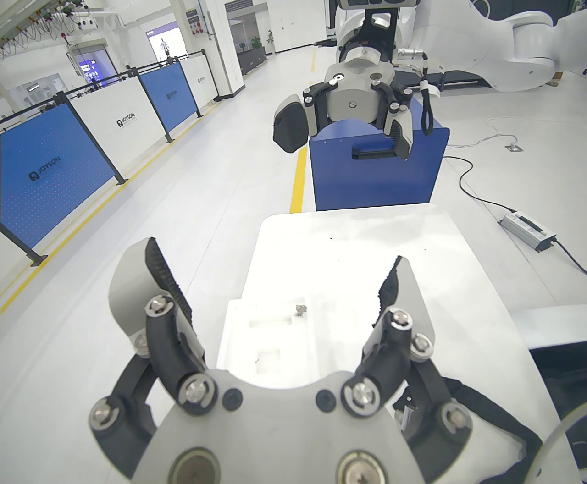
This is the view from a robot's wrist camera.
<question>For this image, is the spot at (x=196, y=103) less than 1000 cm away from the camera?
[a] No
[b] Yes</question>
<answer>b</answer>
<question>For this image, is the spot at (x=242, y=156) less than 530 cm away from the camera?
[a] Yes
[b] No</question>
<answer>a</answer>
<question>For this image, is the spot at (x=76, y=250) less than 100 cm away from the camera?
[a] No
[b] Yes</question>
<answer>a</answer>
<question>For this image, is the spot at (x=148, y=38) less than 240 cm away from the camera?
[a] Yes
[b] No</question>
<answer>b</answer>
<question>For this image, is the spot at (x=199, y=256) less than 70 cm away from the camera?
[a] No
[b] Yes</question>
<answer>a</answer>
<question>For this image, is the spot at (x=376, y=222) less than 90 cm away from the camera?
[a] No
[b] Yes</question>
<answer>b</answer>
